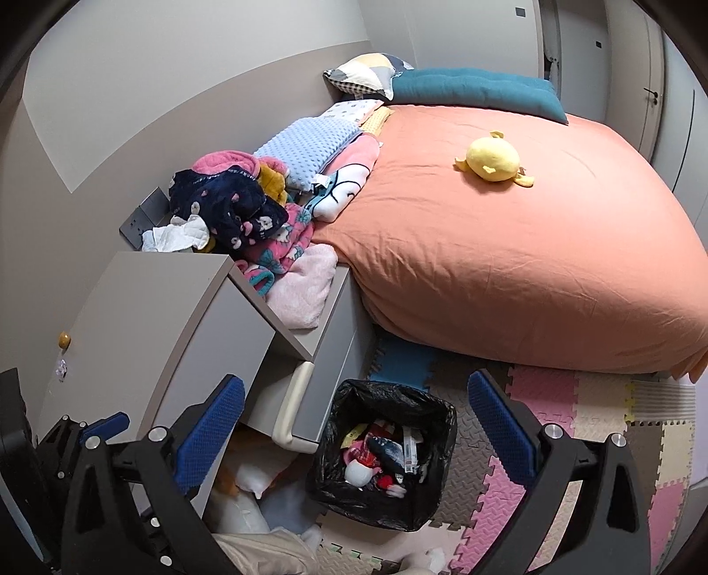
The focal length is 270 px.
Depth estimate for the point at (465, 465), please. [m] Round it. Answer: 0.69 metres
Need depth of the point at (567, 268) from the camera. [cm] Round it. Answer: 52 centimetres
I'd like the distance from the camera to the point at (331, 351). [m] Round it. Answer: 0.67 metres
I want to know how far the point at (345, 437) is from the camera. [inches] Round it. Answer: 29 inches
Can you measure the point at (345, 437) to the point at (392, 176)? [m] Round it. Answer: 0.84 metres
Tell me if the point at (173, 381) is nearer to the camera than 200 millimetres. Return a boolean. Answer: false
